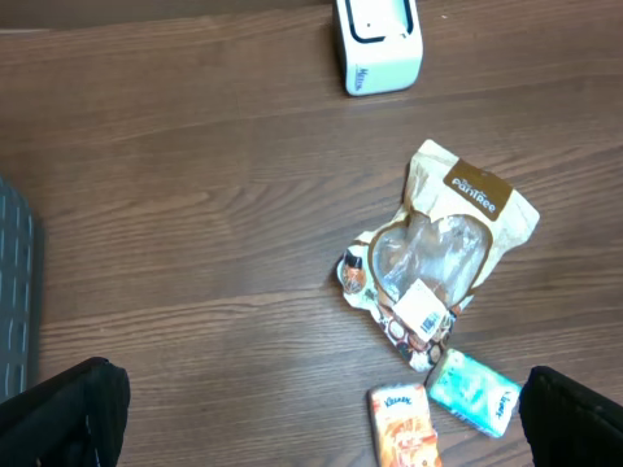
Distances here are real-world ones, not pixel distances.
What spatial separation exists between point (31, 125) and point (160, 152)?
15.8 centimetres

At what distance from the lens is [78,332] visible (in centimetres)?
42.3

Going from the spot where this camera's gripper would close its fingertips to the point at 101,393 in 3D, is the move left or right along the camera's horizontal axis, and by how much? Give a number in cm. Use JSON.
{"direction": "left", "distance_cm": 4.5}

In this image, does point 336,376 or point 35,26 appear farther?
point 35,26

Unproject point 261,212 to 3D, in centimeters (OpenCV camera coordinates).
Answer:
(-5.5, -2.4, 46.7)

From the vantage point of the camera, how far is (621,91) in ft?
1.73

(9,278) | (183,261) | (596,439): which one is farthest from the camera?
(183,261)

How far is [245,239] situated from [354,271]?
0.418 ft

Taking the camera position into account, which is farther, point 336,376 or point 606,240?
point 606,240

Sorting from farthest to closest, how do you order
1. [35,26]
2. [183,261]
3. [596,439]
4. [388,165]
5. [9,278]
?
[35,26] > [388,165] > [183,261] > [9,278] > [596,439]

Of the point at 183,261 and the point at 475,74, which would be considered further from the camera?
the point at 475,74

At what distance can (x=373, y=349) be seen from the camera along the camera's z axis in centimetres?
42.2

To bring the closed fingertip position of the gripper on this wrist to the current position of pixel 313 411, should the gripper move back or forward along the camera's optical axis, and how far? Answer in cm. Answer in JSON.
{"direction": "forward", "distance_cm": 30.8}

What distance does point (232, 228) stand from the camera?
1.510 ft

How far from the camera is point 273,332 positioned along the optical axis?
16.76 inches

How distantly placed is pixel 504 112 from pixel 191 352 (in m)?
0.46

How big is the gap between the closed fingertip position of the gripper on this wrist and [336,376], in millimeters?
337

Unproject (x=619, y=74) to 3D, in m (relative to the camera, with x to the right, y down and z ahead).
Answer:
(0.402, -0.207, 0.536)

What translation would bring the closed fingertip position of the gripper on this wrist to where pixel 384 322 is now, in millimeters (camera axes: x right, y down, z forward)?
(69, 51, 307)

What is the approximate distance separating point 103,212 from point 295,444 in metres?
0.32

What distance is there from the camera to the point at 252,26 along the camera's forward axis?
0.55m

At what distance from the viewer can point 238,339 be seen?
423 millimetres

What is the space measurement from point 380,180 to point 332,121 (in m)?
0.10

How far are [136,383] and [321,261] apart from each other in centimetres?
21.7

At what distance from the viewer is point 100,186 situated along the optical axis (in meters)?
0.47

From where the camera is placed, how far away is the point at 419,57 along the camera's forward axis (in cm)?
47.5

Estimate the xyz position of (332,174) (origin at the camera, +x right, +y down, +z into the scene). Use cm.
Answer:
(2.5, -6.7, 48.3)
